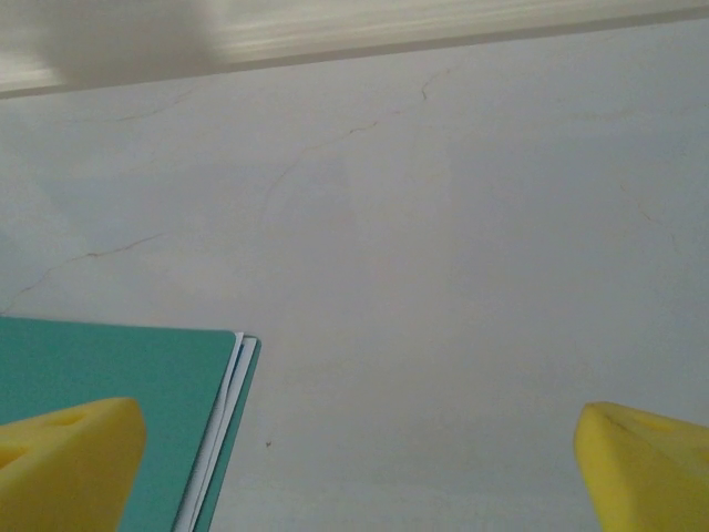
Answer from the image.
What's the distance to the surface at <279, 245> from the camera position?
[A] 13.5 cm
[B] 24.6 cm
B
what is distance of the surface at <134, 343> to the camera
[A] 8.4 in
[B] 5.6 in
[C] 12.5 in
A
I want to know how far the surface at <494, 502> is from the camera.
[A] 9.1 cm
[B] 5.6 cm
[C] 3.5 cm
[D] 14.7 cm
D
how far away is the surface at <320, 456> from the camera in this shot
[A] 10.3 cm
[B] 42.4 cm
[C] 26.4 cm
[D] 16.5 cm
D
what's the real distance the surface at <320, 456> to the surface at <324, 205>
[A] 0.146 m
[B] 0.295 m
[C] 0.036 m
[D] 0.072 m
A
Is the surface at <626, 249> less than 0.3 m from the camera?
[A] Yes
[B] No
A
